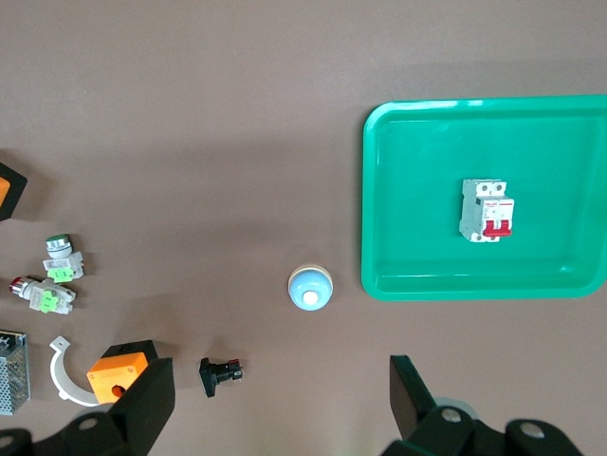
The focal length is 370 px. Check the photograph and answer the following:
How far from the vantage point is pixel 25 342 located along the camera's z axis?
579mm

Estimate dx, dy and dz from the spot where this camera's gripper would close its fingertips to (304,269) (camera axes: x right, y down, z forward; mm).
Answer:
(10, -3, 357)

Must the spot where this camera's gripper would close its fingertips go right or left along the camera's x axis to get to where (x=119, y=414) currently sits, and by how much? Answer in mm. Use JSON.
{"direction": "left", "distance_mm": 47}

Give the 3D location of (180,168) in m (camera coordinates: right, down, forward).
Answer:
(-0.168, -0.082, 0.492)

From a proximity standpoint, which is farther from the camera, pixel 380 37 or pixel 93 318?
pixel 93 318

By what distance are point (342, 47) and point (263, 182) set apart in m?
0.20

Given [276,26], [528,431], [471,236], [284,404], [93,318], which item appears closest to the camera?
[528,431]

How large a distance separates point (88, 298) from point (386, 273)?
0.45 m

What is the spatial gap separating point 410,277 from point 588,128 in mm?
294

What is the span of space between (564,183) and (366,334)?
1.130 feet

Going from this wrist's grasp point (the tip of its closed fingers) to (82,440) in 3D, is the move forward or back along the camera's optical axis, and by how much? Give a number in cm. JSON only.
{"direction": "back", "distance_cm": 6.8}

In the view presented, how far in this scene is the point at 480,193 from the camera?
44.6 cm

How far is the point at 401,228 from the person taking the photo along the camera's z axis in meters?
0.51

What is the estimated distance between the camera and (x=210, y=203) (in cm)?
50.6

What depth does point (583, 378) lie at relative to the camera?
57.7 cm

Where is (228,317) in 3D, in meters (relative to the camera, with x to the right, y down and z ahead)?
(-0.119, 0.135, 0.560)

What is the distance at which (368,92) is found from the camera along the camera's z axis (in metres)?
0.46

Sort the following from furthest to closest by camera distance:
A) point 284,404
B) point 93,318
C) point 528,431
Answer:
point 284,404 > point 93,318 > point 528,431

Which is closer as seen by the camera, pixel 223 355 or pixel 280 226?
pixel 280 226

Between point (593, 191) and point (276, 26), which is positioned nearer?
point (276, 26)

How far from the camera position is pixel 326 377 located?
589mm

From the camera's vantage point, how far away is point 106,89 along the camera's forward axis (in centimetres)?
46.4

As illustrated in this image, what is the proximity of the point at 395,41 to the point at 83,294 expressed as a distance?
1.849ft

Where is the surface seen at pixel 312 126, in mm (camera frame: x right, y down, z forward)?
(9, -132, 471)

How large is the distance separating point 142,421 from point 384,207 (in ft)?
1.39

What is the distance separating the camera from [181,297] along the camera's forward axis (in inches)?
21.74

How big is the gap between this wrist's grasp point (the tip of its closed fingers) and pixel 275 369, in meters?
0.46
